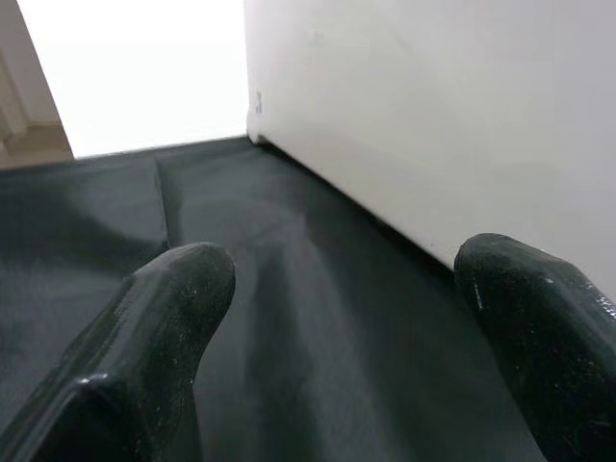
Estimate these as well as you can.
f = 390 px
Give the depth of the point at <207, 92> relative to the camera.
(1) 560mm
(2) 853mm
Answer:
1
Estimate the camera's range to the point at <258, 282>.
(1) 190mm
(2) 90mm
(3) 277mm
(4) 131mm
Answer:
3
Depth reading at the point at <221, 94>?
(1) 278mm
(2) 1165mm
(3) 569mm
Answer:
3
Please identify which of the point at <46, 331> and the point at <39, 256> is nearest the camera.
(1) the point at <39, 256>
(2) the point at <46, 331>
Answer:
2
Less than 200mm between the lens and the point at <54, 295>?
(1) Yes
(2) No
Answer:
2
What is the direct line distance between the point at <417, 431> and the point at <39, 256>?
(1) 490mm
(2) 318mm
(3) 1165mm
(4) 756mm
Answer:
2
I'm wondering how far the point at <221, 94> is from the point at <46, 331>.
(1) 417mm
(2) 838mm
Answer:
1
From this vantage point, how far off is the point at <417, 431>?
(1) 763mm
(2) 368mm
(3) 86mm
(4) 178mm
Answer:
4
